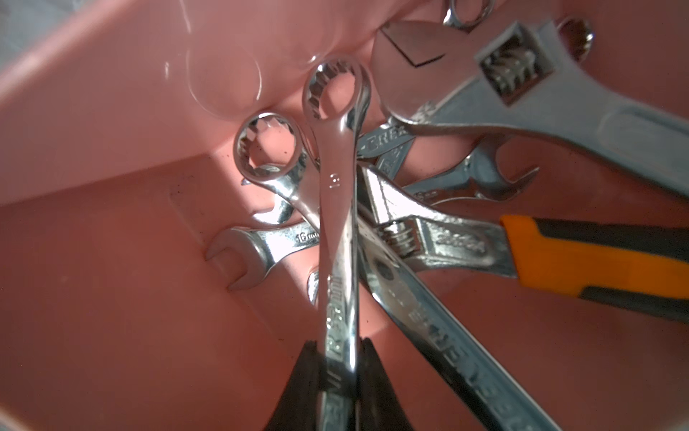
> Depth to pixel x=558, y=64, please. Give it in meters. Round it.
The camera is separated from pixel x=558, y=64 by 0.09 meters.
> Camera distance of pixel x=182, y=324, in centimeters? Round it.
Pixel x=182, y=324 appears at a camera distance of 9 centimeters.
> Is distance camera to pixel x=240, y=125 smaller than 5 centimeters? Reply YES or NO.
NO
